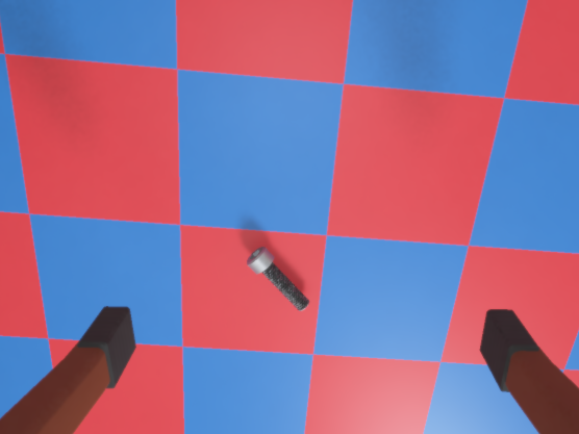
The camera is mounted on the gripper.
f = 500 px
claw tip to the bolt distance (cm) ... 3.8
gripper proximity winner the spot at (x=78, y=325) vs the spot at (x=547, y=6) ... spot at (x=78, y=325)
the spot at (x=57, y=205) ahead of fingertips along the gripper's pointing direction (cm) ... 4.2
the spot at (x=57, y=205) vertical misalignment, end effector frame (cm; positive means up) ... 2.5
sideways move to the spot at (x=57, y=205) (cm; count right as positive) ... -9.0
